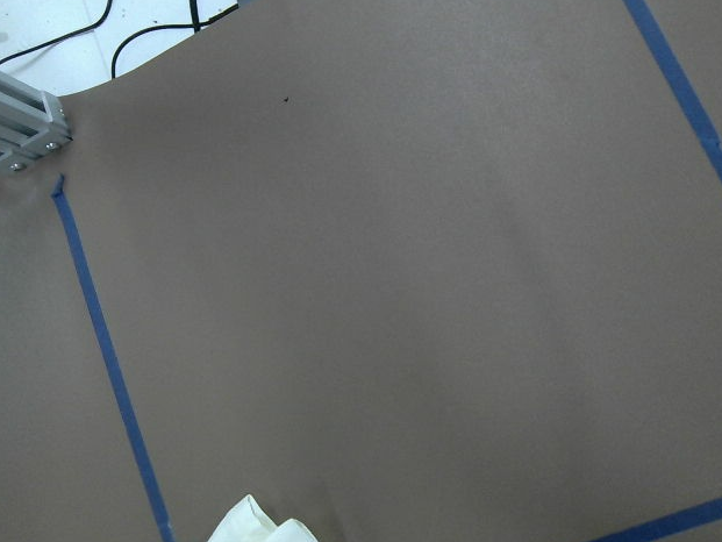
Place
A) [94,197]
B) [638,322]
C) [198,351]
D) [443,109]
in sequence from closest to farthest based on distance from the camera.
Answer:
[638,322], [443,109], [198,351], [94,197]

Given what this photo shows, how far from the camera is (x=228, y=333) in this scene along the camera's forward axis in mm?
357

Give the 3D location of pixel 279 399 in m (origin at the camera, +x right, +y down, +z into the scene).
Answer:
(-0.052, 0.082, 0.344)

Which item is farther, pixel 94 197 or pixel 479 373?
pixel 94 197

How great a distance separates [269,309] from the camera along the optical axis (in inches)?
13.84

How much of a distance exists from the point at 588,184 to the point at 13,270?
0.407 meters

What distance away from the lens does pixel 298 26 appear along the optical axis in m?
0.366

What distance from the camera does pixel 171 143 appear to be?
38.1 centimetres

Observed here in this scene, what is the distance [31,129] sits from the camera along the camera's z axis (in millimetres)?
372

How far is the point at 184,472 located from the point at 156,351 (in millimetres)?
82

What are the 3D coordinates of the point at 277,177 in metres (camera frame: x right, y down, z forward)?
(-0.056, -0.063, 0.359)

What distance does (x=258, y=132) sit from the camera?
36.6 cm

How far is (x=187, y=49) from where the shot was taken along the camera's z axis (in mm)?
387

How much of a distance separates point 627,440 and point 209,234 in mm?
285

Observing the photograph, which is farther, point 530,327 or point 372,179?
point 372,179

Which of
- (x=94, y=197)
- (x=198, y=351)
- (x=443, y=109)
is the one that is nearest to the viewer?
(x=443, y=109)

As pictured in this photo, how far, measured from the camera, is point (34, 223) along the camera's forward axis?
0.403 metres

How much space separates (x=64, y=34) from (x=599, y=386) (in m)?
0.583

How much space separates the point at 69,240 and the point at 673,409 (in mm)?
409

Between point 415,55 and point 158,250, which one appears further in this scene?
point 158,250

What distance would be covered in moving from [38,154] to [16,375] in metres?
0.163

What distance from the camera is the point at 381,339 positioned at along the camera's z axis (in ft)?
1.087

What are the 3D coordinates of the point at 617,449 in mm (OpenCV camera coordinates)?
(141, 98, 294)
